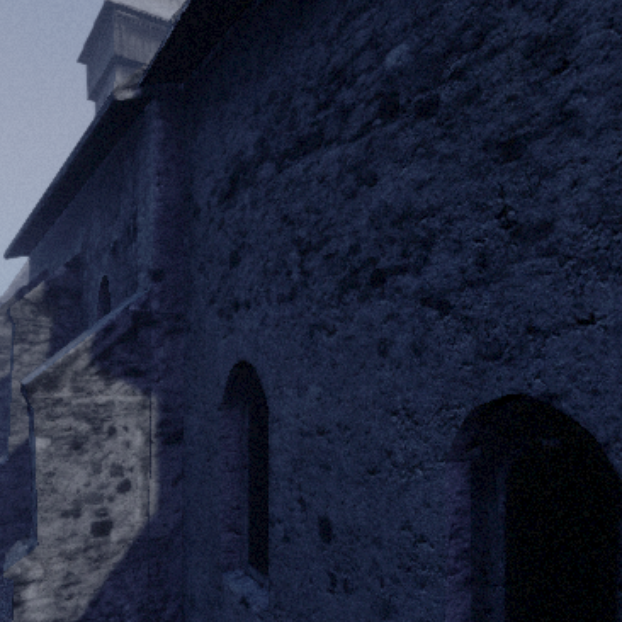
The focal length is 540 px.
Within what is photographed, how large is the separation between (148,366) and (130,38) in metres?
16.4

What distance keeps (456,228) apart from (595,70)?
0.87 m

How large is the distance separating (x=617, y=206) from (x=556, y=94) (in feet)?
1.95

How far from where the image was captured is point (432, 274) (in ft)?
9.83

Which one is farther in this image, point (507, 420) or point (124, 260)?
point (124, 260)

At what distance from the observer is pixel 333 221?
3790mm

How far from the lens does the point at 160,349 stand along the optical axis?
607 centimetres

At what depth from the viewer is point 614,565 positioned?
7.54 ft

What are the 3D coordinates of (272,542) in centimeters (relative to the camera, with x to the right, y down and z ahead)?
(-32, 191, 432)

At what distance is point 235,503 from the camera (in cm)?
529

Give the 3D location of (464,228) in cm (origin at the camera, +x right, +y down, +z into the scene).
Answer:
(77, -41, 283)

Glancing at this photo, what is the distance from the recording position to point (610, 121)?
2.24m

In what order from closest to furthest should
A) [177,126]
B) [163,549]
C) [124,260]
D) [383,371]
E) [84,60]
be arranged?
[383,371]
[163,549]
[177,126]
[124,260]
[84,60]

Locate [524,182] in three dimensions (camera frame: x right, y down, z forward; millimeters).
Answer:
(960, -569, 2555)

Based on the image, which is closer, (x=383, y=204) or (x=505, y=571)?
(x=505, y=571)

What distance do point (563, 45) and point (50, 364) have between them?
521 cm

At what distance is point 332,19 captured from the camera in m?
3.91

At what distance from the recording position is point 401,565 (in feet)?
10.1

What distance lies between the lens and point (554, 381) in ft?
7.75

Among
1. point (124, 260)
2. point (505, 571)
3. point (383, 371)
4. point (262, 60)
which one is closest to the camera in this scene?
point (505, 571)

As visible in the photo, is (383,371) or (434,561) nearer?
(434,561)

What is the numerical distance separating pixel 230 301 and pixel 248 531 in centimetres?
223

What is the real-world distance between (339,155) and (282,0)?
163cm
